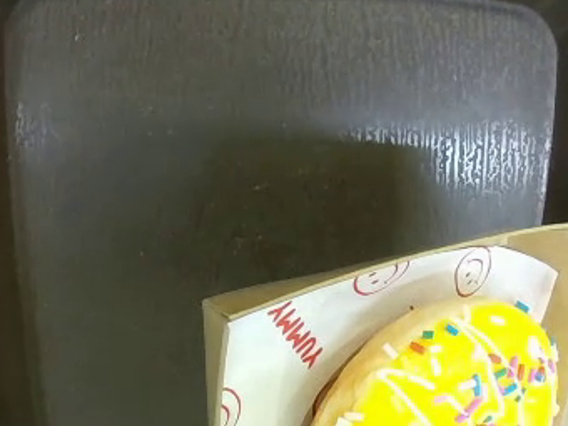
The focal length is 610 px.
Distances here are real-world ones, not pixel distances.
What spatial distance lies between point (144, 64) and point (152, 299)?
10.9 centimetres

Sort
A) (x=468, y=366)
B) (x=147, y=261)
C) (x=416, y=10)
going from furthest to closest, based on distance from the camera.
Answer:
(x=147, y=261)
(x=416, y=10)
(x=468, y=366)

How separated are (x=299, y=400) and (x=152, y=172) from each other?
14.8 cm

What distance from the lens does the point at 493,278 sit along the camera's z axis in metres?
0.164

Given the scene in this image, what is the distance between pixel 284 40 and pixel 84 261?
0.137 m

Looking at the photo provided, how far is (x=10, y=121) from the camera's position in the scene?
0.848 feet

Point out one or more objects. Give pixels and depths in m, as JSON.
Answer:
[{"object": "cardboard box", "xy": [555, 258], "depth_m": 0.171}, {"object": "dark tray", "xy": [189, 132], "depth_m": 0.261}, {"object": "yellow donut", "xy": [438, 423], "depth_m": 0.143}]

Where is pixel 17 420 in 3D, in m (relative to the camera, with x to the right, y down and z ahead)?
(-0.140, 0.108, 0.285)

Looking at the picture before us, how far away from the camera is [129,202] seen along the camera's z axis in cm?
26.8

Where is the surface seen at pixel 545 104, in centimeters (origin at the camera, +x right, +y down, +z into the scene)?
(12.0, -5.2, 25.9)

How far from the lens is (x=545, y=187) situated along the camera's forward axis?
0.267m

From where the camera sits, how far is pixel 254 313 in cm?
13.5

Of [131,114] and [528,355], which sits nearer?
[528,355]

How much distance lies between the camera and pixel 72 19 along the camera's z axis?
0.817 ft

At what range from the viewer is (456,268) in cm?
15.8

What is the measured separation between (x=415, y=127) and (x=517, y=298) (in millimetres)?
110

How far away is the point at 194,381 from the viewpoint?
0.289 meters

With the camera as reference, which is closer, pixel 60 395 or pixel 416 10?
pixel 416 10
